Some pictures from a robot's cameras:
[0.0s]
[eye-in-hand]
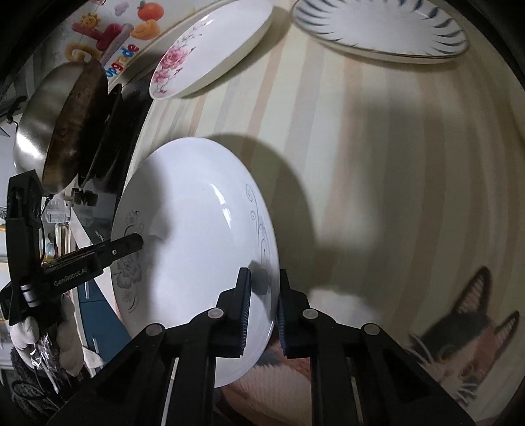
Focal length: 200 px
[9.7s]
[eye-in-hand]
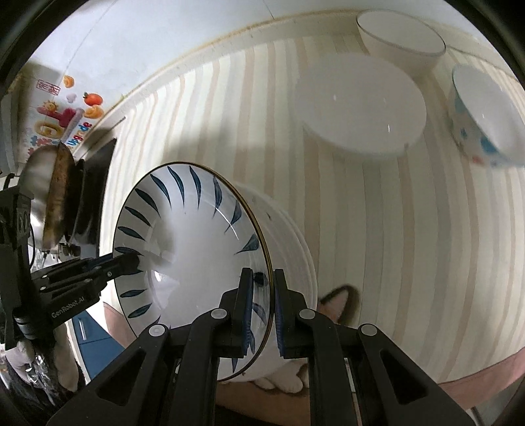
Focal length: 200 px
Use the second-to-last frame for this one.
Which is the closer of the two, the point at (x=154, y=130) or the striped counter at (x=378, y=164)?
The striped counter at (x=378, y=164)
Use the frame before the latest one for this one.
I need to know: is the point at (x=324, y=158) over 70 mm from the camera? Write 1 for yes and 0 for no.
1
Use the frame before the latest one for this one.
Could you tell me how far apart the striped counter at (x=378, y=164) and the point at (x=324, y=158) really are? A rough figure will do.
Around 35 mm
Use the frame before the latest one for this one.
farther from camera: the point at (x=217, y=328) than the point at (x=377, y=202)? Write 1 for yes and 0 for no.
0
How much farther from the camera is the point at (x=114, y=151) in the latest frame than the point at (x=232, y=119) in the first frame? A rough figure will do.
211 mm
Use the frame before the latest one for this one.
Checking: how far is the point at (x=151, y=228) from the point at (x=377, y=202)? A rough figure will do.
Around 201 mm
